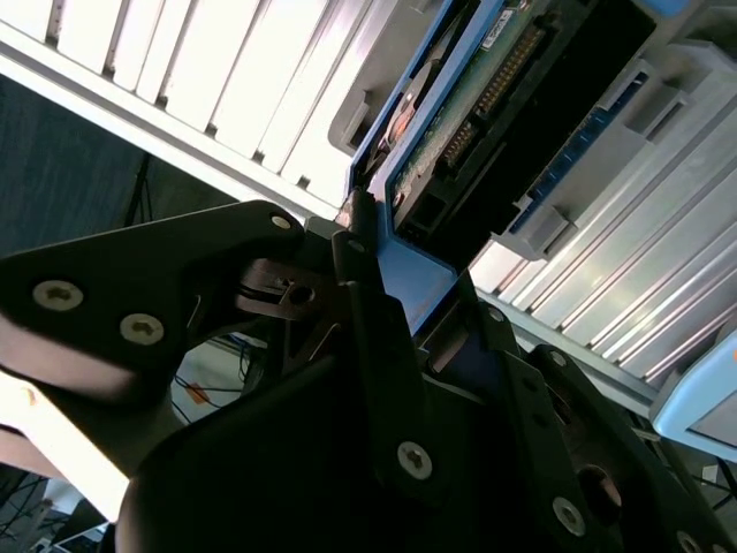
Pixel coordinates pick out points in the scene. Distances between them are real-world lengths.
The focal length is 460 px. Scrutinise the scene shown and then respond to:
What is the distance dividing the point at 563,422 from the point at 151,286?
95 mm

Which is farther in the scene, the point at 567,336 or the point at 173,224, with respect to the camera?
the point at 567,336

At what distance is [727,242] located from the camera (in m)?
0.385

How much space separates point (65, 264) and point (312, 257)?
5.3 centimetres

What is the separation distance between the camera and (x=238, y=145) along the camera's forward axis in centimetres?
35.2

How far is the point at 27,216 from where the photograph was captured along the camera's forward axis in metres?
1.273

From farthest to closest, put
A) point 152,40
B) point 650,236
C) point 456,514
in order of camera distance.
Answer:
point 650,236 > point 152,40 > point 456,514

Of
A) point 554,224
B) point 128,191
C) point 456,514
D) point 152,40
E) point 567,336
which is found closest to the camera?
point 456,514

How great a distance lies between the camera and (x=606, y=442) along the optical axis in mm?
99

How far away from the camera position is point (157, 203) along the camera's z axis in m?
1.236

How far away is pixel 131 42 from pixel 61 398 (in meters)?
0.330

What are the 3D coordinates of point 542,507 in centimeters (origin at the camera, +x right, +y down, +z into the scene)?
(2.6, 3.5, 6.8)

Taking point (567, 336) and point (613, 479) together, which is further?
point (567, 336)

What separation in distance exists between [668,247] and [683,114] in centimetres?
12.7

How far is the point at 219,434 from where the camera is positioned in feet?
0.203

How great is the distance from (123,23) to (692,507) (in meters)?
0.386

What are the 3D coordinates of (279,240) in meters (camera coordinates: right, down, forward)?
(-0.020, -0.008, 0.103)

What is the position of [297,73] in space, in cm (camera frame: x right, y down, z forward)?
(-5.0, -14.3, 32.4)

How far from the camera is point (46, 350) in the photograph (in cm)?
6.3

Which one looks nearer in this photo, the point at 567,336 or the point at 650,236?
the point at 650,236

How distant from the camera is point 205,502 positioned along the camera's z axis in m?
0.054

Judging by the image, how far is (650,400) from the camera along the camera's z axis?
48.6 centimetres
